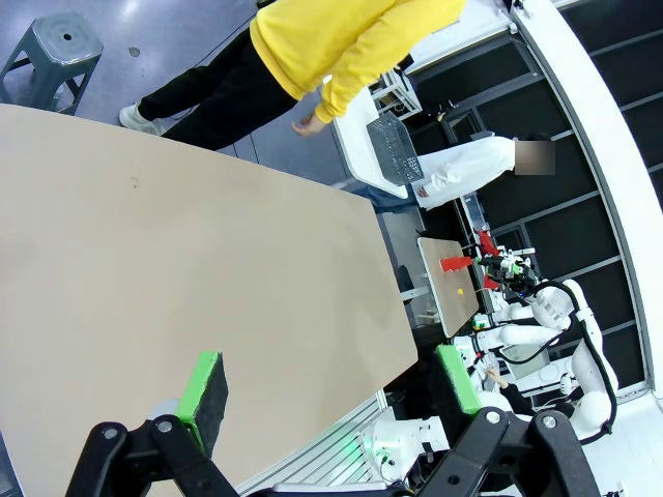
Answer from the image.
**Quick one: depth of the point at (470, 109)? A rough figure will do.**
approximately 4.2 metres

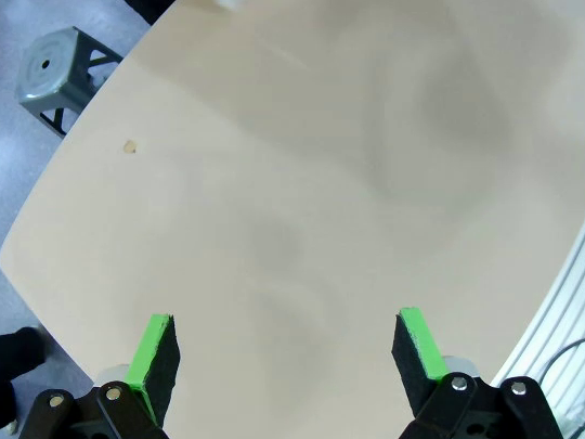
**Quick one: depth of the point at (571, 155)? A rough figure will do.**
approximately 0.4 metres

